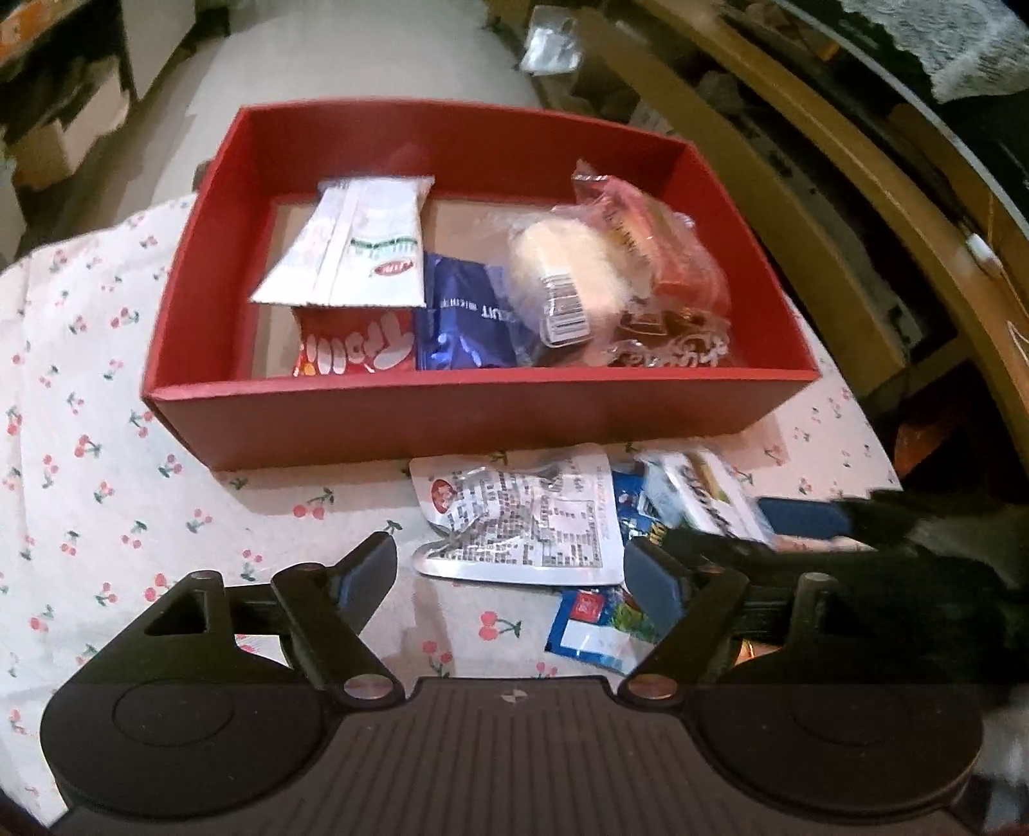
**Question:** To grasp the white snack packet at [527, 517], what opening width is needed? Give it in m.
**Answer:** That'd be about 0.080 meters.

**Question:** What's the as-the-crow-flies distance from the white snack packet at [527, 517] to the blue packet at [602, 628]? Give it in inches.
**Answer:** I'd say 2.3 inches.

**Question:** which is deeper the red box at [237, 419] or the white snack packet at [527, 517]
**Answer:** That would be the white snack packet.

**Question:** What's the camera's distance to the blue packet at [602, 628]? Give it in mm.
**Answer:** I'd estimate 189 millimeters.

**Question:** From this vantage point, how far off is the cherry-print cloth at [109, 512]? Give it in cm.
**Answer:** It's roughly 15.7 centimeters from the lens.

